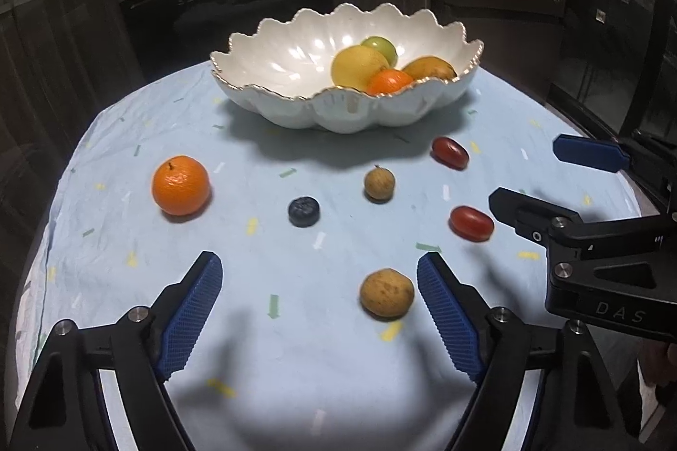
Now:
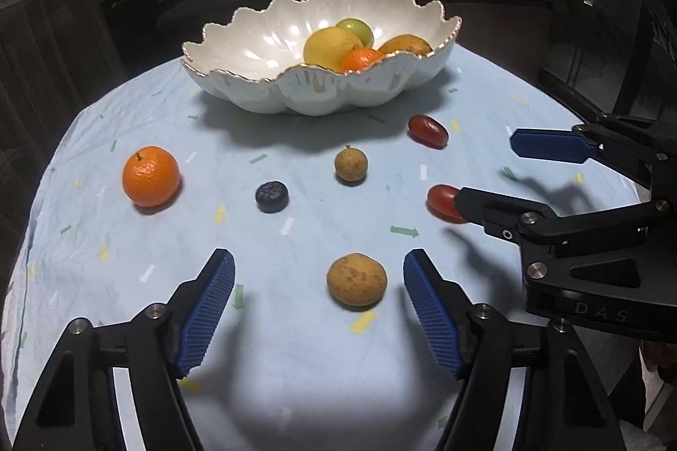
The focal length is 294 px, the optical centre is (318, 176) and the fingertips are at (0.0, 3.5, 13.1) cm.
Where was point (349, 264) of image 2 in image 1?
[383, 279]
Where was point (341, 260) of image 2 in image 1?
[374, 275]
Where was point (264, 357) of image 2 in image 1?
[297, 363]
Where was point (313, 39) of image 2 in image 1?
[341, 57]
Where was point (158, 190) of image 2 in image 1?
[189, 200]
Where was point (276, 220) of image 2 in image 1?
[308, 235]
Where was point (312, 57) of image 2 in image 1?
[341, 76]
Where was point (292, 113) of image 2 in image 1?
[320, 129]
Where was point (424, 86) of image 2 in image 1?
[446, 107]
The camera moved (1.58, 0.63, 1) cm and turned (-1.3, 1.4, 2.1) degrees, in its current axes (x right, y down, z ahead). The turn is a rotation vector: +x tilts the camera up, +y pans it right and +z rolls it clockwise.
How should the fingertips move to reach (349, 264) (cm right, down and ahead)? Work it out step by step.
Same point in image 1: (383, 279)
Lens distortion: small
With the camera's turn undone = (383, 279) rotated by (1.3, -1.4, -2.1) degrees = (379, 269)
Parallax in x = 379 - 349 = 30 px
Pixels from centre = 379 - 318 = 61 px
Depth = (focal length * move right - pixels from centre * move ahead) / parallax = (294 * 1.58 - 61 * 1) / 30 = (464.52 - 61) / 30 = 403.52 / 30 = 13.5 cm
Right of the camera ≈ 1.5 cm
Down from the camera ≈ 4.2 cm
Offset = (right, down, depth) - fingertips = (1.5, 4.2, 13.5) - (0.0, 3.5, 13.1) = (1.5, 0.7, 0.4) cm
Is that point where the fingertips would close? yes
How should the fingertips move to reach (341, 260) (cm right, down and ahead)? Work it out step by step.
Same point in image 1: (374, 275)
Lens distortion: too large to triangulate
Depth ≈ 13.0 cm
Right of the camera = (x - centre x) * depth / focal length = (341 - 318) * 13.0 / 294 = 1.0 cm
Down from the camera = (y - centre y) * depth / focal length = (260 - 176) * 13.0 / 294 = 3.7 cm
Offset = (right, down, depth) - fingertips = (1.0, 3.7, 13.0) - (0.0, 3.5, 13.1) = (1.0, 0.2, -0.1) cm
Is that point where the fingertips would close? yes
